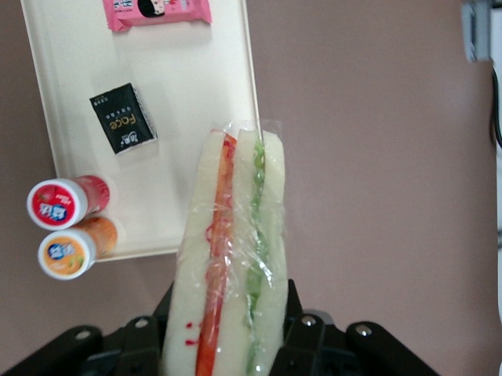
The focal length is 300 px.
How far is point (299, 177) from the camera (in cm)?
41.0
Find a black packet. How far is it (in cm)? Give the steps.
Pixel: (128, 128)
Edge pixels: (110, 90), (135, 145)
Size in pixels = √((135 − 110)² + (145 − 90)²) = 60 px
Real size ≈ 7.0 cm
Distance from the camera = focal length × real size / size in pixels = 300 × 7.0 / 60 = 35.0 cm
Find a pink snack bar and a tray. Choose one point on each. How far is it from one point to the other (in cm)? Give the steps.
Pink snack bar: pixel (124, 13), depth ≈ 33.9 cm
Tray: pixel (189, 70), depth ≈ 38.4 cm
Difference across the image ≈ 8.0 cm
Depth difference = 38.4 − 33.9 = 4.5 cm
Total distance = √(difference across the image² + depth difference²) = √(8.0² + 4.5²) = 9.2 cm
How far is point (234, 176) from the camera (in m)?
0.166
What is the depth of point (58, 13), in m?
0.367
